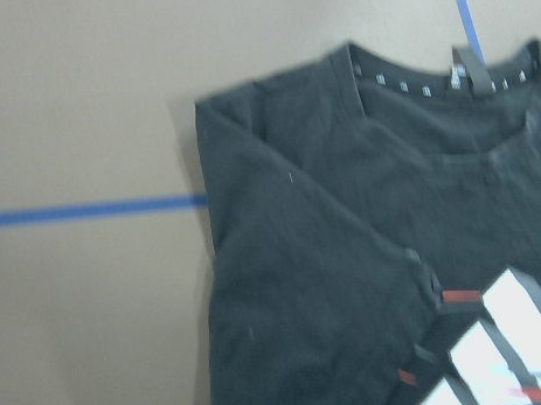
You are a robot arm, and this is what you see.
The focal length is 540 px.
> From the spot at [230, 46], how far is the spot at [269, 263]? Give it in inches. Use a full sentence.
Taking depth into account, the spot at [230, 46] and the spot at [269, 263] are 7.0 in apart.
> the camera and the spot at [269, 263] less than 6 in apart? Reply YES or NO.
NO
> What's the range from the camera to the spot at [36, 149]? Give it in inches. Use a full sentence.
The distance from the camera to the spot at [36, 149] is 15.2 in.
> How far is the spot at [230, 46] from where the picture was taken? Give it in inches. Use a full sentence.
The spot at [230, 46] appears at a camera distance of 17.2 in.
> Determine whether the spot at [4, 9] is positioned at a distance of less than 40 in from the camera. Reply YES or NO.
YES
